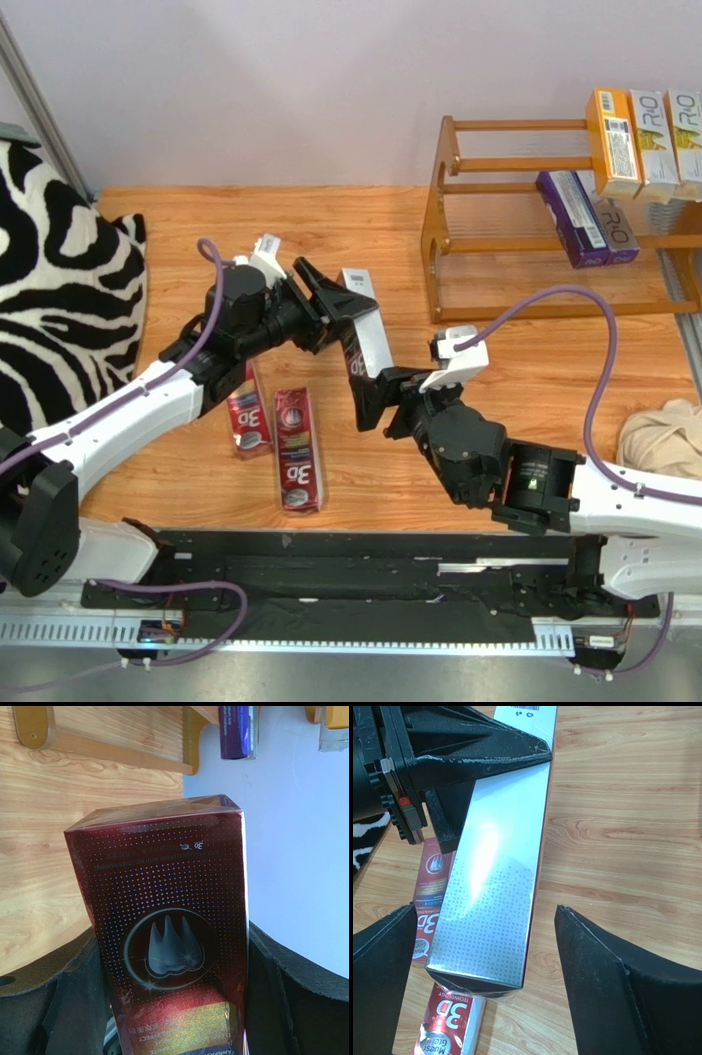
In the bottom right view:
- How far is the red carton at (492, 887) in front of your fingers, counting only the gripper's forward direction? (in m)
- approx. 0.010 metres
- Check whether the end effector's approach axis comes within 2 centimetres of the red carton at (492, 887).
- yep
